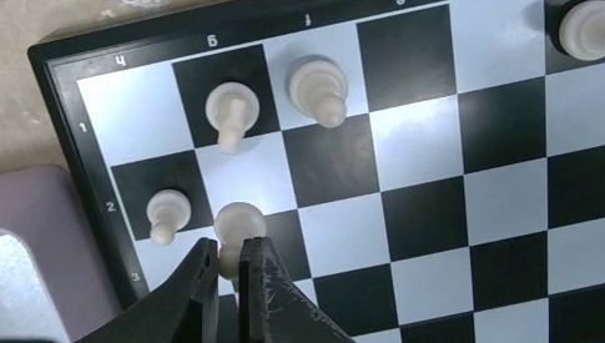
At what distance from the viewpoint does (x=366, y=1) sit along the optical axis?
17.6cm

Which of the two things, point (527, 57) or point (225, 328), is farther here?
point (225, 328)

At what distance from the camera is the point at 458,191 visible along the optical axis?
0.207m

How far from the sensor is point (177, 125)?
186 millimetres

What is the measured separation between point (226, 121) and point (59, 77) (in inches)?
2.52

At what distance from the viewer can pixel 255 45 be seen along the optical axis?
0.178m

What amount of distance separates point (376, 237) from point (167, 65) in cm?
10.2

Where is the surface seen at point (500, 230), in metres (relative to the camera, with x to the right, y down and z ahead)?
(0.077, 0.023, 0.216)

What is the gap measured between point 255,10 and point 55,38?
0.072 m

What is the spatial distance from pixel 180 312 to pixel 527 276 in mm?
178

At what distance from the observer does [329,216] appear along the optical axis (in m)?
0.205

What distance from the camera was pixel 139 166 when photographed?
0.625ft

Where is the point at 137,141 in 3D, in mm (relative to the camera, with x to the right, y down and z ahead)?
(-59, -11, 187)

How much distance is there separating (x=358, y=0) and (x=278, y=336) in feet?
0.416

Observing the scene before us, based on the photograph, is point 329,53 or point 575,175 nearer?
point 329,53

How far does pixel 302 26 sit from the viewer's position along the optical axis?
17.7 centimetres

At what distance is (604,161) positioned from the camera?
0.208 metres

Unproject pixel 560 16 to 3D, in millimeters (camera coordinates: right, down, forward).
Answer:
(87, -52, 185)

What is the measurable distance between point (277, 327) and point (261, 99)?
11.4 centimetres

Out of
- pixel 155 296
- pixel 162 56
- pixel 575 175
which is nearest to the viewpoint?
pixel 155 296

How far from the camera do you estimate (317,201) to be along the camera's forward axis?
203 mm

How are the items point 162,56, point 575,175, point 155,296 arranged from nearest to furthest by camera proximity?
point 155,296
point 162,56
point 575,175
